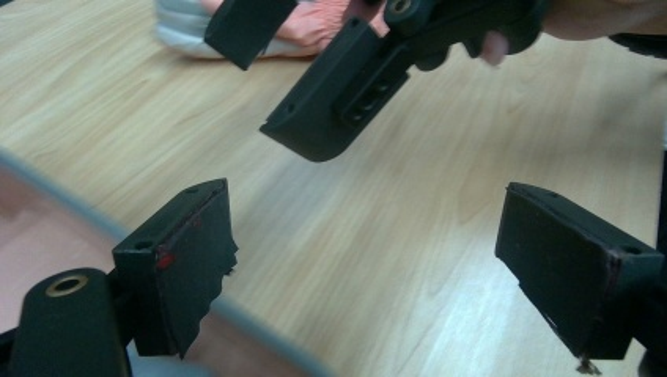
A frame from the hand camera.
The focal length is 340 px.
Find the depth of the surface at (x=346, y=43). Answer in meters. 0.090 meters
What is the depth value of the surface at (x=372, y=241), in meters? 0.224 meters
please estimate depth for the surface at (x=502, y=189)
Answer in meters. 0.252 meters
How far away from the viewer does the surface at (x=304, y=18) sit, in meters? 0.288 meters
What's the depth to the surface at (x=343, y=209), in meters? 0.235 meters
Of the surface at (x=219, y=355) and the surface at (x=551, y=318), which one is farther from the camera? the surface at (x=219, y=355)
how far away is the surface at (x=343, y=209) from the surface at (x=551, y=318)
Answer in meters. 0.163 meters
